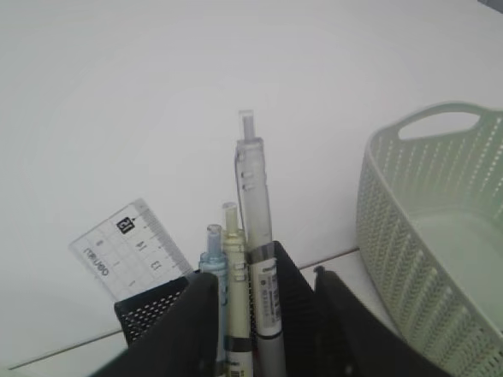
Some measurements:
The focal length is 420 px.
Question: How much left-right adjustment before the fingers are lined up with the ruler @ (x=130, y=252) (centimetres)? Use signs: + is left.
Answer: +4.9

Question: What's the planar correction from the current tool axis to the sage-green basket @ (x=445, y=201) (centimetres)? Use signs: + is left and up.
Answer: -14.9, -6.0

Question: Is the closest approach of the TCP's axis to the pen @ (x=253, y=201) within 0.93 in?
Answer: Yes

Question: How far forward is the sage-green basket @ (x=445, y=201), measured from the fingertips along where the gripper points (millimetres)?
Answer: 222

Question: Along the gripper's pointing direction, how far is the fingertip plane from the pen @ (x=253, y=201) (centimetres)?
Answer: 4.8

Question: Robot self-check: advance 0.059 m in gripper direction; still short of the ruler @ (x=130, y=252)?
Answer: No

